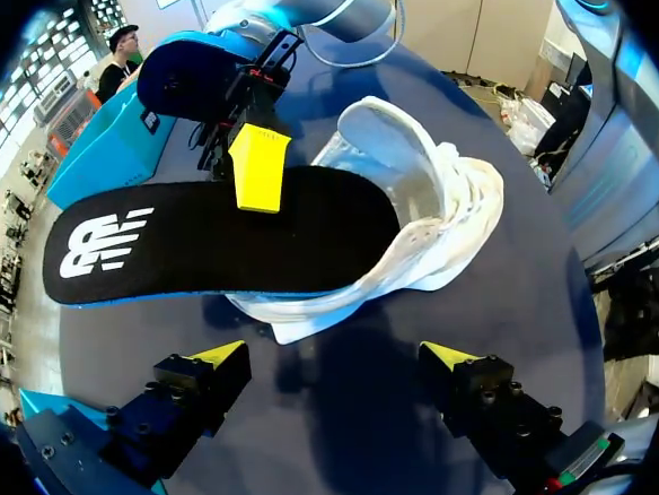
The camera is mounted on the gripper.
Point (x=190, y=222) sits 88mm from the camera.
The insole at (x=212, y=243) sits 92mm from the camera.
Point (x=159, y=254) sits 76mm from the camera.
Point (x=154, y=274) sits 72mm from the camera.
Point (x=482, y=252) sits 225mm from the camera.
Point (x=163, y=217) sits 81mm from the camera.
